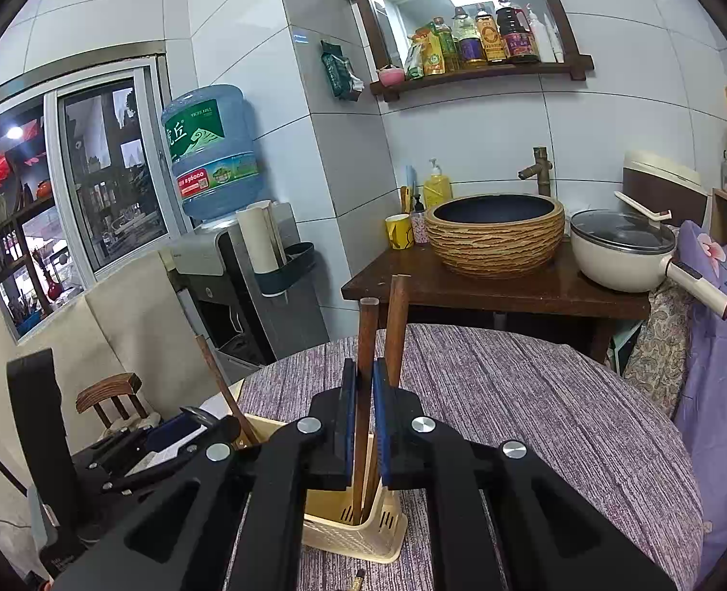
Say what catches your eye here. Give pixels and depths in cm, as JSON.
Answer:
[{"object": "caddy", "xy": [348, 534], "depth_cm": 14.4}]

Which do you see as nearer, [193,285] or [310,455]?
[310,455]

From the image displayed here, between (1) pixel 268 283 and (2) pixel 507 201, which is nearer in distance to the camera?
(1) pixel 268 283

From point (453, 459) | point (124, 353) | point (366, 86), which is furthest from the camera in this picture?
point (366, 86)

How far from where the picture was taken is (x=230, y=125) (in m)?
0.645

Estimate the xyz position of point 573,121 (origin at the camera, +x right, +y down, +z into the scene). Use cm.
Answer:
(65.6, -53.9, 62.7)

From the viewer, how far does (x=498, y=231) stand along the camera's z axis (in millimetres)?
558

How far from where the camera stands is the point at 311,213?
0.824 meters

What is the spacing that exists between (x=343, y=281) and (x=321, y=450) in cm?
82.8

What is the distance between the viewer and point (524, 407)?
0.331 metres

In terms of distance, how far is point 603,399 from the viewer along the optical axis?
0.935 feet

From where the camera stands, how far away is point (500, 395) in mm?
363

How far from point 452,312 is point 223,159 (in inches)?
28.12

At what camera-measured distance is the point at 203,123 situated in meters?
0.591

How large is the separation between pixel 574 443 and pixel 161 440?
0.418m

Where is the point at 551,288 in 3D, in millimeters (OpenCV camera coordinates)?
(411, -14, 553)

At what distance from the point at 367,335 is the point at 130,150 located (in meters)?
1.112

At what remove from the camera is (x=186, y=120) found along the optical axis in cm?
57.1
